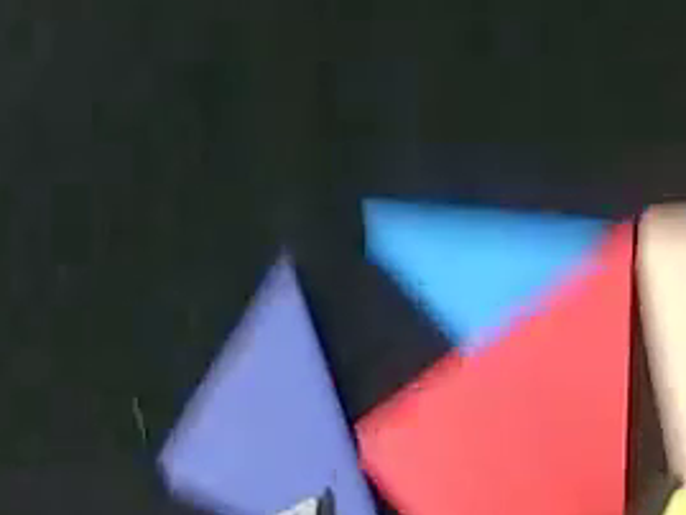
From where the picture was taken, the red triangle seen at 521,475 is about 20.3 cm away.
Along the camera's viewing axis, the spot at pixel 297,100 is 24.5 cm out.
The straight-line distance between the red triangle seen at 521,475 and the blue triangle seen at 470,258 is 4.4 cm.
From the spot at pixel 118,314 to the spot at pixel 348,493 it is 5.9 cm.
The camera is separated from the spot at pixel 322,166 by 23.9 cm.
The direct distance between the spot at pixel 320,322 and the spot at pixel 274,378 works out to 1.9 cm.
Relative to the camera, the blue triangle seen at 470,258 sits at a depth of 22.2 cm.
Comparing the spot at pixel 348,493 and the spot at pixel 128,154, the smaller distance from the camera belongs to the spot at pixel 348,493.
